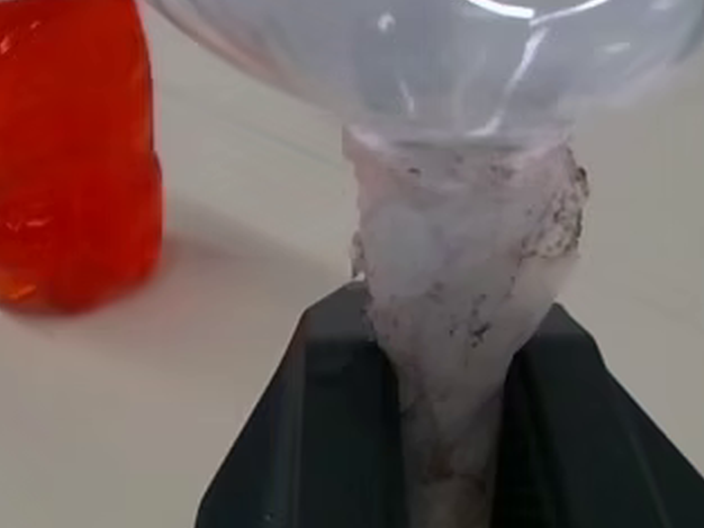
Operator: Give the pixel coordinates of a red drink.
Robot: (39, 144)
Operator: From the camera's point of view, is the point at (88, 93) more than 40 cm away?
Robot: No
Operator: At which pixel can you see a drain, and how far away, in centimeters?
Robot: No drain in this image
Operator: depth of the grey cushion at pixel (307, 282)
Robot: Grey cushion not found
